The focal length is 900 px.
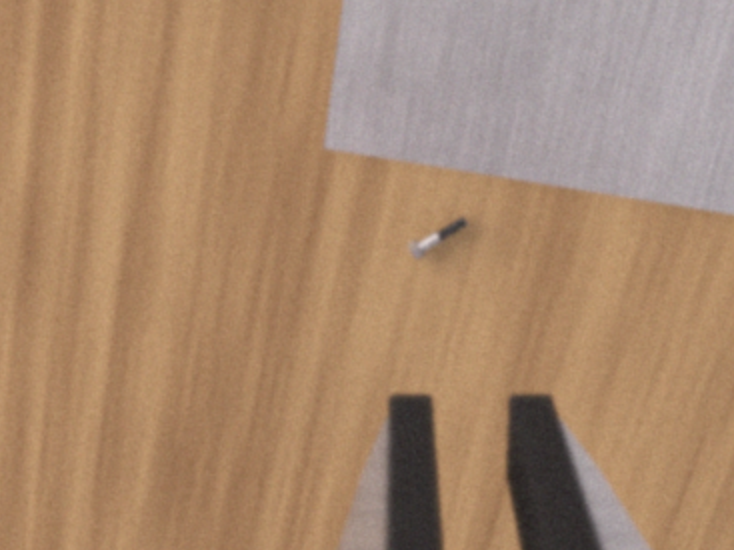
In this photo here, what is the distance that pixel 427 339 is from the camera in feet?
0.816

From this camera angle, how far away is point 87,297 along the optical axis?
25.2 centimetres

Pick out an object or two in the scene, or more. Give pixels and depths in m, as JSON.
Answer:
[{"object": "bolt", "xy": [437, 239], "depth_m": 0.234}]

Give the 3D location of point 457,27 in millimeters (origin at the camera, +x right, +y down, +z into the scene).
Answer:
(22, -61, 217)

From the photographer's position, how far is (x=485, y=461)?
26.1cm

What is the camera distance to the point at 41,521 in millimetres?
280

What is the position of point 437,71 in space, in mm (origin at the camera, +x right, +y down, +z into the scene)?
(17, -51, 221)

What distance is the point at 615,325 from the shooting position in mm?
243

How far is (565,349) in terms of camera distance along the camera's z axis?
0.809ft

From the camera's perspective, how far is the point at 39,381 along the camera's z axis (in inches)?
10.35

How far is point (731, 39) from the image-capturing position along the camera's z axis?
21.3cm
